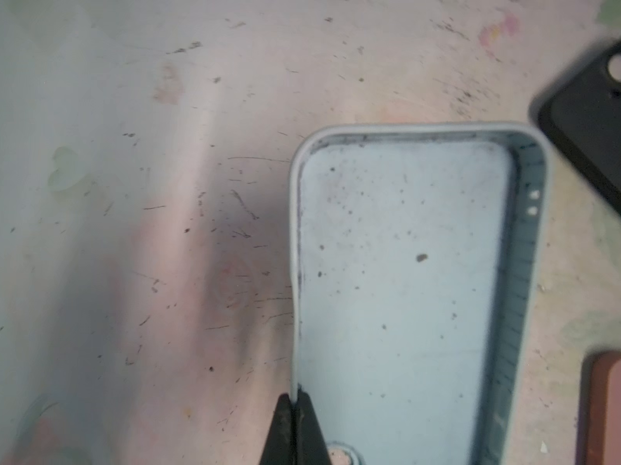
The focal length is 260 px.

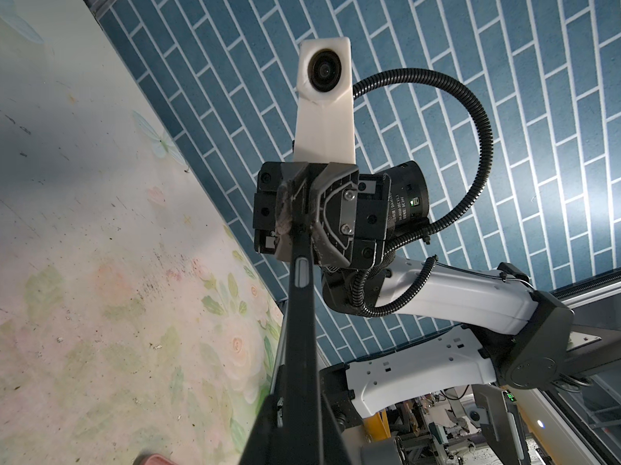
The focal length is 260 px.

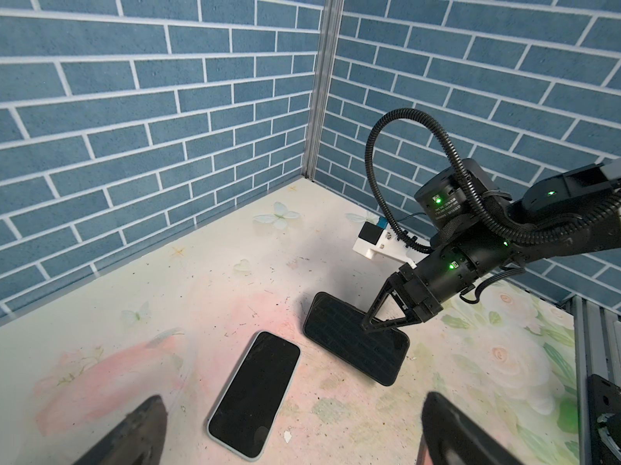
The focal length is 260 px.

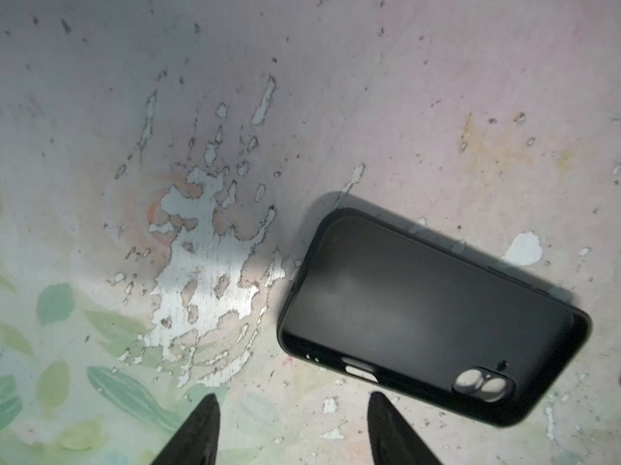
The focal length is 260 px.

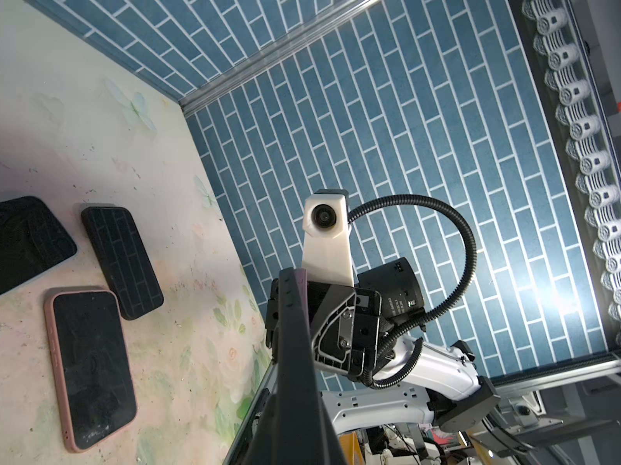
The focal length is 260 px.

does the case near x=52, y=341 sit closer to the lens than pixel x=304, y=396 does No
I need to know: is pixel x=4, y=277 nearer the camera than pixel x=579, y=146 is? Yes
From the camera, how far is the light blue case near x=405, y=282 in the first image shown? 0.108 meters
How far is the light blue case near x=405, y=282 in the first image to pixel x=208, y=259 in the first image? 0.136 meters
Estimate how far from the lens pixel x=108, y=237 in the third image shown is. 0.449 meters
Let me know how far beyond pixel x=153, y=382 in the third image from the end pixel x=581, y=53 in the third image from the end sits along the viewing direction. 0.159 meters
